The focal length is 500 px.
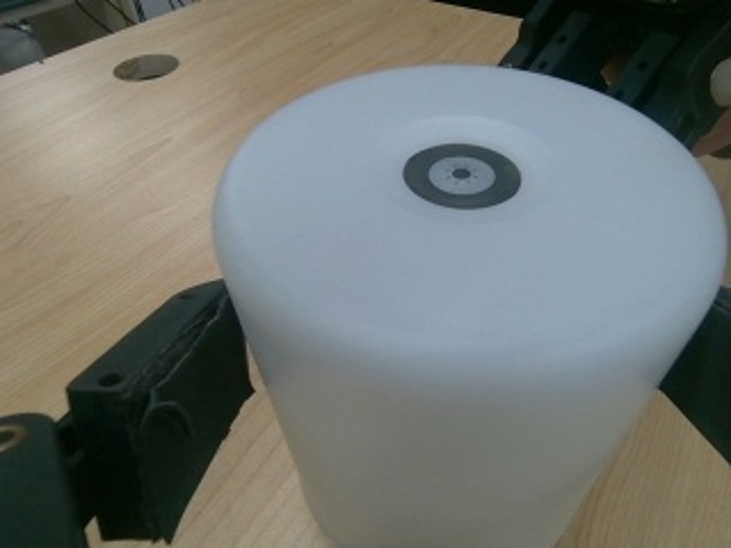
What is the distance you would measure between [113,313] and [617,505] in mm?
213

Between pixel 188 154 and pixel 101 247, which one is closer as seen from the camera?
pixel 101 247

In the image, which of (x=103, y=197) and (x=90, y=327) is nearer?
(x=90, y=327)

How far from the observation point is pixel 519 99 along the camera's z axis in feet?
0.277

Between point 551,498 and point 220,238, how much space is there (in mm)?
66

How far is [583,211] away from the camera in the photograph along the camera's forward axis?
6.5 cm

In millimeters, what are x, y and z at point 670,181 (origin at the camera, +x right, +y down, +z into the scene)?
(44, -13, 68)

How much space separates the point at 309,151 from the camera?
3.02 inches

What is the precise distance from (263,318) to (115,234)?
233mm

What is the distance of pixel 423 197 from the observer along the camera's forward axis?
68mm

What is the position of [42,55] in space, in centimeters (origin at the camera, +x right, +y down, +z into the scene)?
(-109.2, -74.1, 175.1)

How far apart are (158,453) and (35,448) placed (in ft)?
0.048

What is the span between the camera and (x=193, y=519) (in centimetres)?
16.2

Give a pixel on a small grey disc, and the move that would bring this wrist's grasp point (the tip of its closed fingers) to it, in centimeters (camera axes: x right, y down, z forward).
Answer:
(462, 176), offset (-0.4, -2.2, -4.1)

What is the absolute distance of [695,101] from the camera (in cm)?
12.7

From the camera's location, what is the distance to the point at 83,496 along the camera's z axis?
0.064 metres

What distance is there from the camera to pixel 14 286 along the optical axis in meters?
0.239

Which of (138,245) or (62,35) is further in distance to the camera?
(62,35)
